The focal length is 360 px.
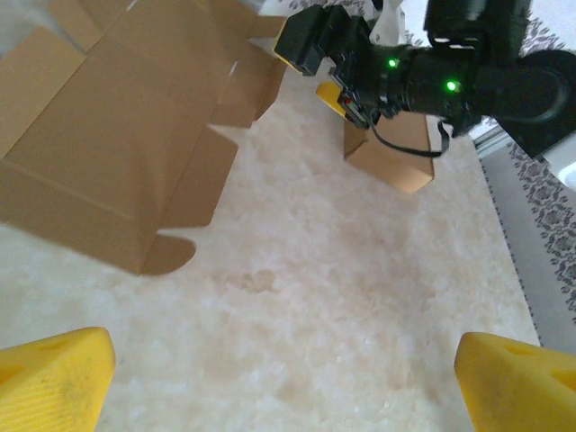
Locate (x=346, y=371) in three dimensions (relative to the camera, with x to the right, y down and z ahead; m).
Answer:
(0.074, 0.174, 0.404)

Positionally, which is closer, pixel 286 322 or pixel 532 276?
pixel 286 322

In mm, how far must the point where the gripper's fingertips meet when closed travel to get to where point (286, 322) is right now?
305

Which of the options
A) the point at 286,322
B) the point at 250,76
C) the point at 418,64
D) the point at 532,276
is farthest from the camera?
the point at 532,276

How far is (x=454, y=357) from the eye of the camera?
51.1 centimetres

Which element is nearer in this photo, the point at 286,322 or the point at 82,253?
the point at 82,253

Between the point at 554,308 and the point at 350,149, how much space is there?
551mm

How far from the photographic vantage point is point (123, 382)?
286mm

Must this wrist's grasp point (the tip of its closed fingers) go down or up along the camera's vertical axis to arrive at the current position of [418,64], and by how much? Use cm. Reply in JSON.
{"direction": "up", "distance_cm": 16.5}

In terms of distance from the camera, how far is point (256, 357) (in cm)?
35.3

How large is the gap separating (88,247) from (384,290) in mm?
367

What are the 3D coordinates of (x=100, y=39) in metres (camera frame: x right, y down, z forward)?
(-0.207, -0.205, 0.399)

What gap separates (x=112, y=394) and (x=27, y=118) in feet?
0.848

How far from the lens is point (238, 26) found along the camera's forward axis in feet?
1.766

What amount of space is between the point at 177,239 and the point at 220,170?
93 millimetres

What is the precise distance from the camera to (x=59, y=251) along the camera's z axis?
0.979ft

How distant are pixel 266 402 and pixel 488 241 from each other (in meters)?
0.569

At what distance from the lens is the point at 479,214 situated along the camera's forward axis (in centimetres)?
72.3

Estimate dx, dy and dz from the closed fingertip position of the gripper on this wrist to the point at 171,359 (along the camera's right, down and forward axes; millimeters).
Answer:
(-99, 90, 218)

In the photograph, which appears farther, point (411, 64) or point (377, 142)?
point (377, 142)

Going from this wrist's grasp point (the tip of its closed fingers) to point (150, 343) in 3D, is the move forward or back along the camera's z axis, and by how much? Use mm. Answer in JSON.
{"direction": "forward", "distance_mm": 214}

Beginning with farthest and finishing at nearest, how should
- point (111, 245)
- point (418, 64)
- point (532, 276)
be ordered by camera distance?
point (532, 276) → point (111, 245) → point (418, 64)

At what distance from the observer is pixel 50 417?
0.071 meters

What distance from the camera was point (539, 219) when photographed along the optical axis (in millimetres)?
763

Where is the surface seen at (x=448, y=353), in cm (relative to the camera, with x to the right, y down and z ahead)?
(24.1, 19.4, 50.8)

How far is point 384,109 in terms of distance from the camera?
0.339 metres

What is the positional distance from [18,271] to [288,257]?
0.261m
